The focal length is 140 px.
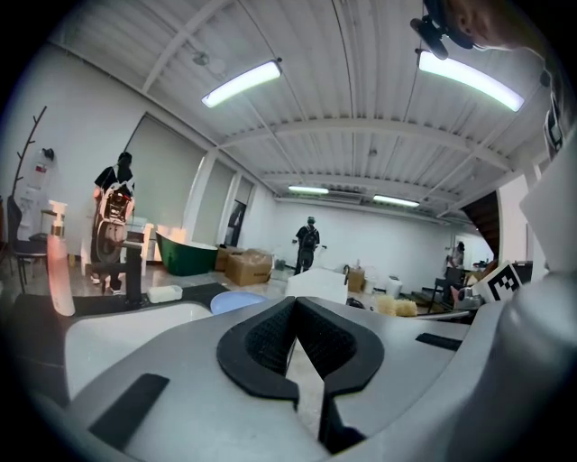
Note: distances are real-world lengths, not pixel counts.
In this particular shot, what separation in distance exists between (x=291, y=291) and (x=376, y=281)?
3498 mm

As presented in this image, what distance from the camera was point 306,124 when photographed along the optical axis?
69.89 inches

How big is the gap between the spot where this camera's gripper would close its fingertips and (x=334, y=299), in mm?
1536

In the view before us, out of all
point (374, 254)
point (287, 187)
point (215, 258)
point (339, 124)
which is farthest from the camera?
point (287, 187)

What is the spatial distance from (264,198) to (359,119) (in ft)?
12.211

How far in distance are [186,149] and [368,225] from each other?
5.228m

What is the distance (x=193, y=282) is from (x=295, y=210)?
3.974m

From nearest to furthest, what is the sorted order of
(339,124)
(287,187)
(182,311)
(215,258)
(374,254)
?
(182,311)
(339,124)
(215,258)
(374,254)
(287,187)

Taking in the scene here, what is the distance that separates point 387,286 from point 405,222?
212.5cm

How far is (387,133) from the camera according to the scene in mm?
1379

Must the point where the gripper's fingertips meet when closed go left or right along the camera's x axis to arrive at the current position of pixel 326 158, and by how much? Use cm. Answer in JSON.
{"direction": "right", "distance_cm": 72.5}

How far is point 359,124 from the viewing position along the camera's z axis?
1476mm

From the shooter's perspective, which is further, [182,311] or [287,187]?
[287,187]

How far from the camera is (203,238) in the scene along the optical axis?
286.9cm

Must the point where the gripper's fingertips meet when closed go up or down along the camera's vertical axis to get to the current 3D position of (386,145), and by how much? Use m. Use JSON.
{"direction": "up", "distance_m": 1.473}

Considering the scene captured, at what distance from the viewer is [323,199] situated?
174.58 inches

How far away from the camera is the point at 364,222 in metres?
4.182

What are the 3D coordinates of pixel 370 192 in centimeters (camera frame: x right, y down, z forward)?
(227.1, -108.1, 358.5)

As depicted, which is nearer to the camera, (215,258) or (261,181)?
(215,258)

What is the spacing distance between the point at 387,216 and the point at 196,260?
17.104 ft

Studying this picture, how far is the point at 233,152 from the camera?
284.6cm

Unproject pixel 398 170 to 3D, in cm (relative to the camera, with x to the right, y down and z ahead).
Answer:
(221.7, -124.9, 230.1)

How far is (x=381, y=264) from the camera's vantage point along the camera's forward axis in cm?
379.3

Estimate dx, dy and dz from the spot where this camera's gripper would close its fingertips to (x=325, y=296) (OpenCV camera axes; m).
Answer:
(0.362, 0.703, 1.338)

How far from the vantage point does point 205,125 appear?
6.679ft

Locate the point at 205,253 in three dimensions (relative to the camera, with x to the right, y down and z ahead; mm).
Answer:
(-1596, 424, 2243)

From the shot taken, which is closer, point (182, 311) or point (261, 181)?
point (182, 311)
